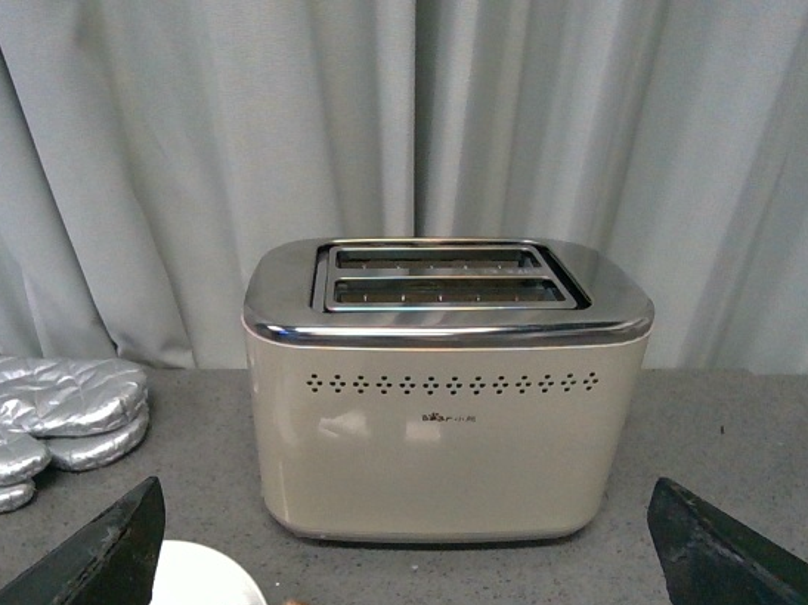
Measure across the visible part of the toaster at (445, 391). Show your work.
Real span ≈ 22.9 cm
Opposite edges: (251, 391), (631, 391)
Span in pixels = 631 - 251 = 380 px
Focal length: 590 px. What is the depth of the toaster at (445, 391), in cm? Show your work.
Distance = focal length * real span / span in pixels = 590 * 22.9 / 380 = 35.6 cm
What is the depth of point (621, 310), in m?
0.34
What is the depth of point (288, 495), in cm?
38.9
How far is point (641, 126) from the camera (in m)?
0.54
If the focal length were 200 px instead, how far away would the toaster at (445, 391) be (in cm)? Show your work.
Distance = focal length * real span / span in pixels = 200 * 22.9 / 380 = 12.1 cm
